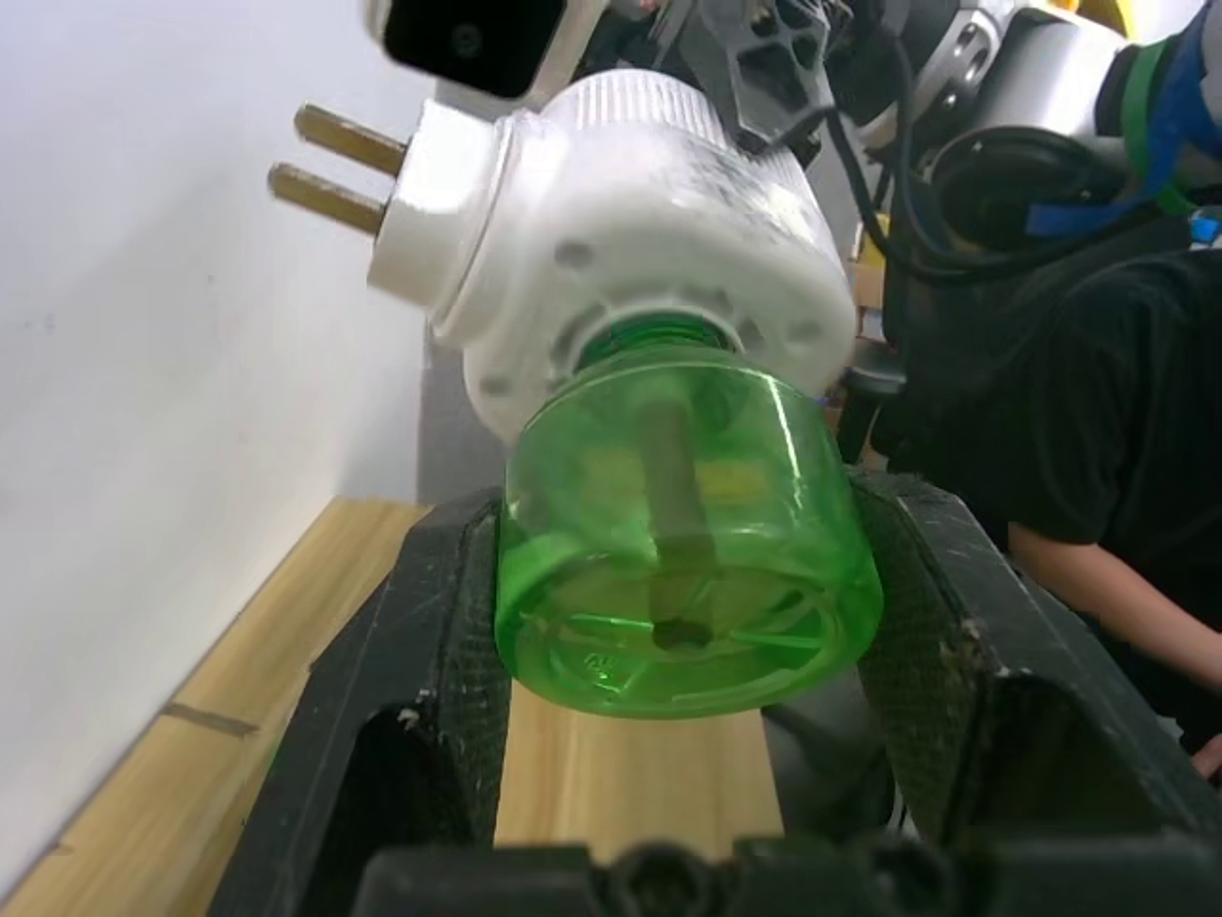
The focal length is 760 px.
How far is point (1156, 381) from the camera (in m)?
0.781
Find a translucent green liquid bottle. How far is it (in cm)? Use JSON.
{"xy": [690, 574], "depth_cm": 7.5}
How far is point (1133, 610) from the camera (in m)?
0.791
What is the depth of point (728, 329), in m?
0.108
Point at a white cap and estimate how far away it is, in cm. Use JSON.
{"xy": [440, 209], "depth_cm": 10.2}
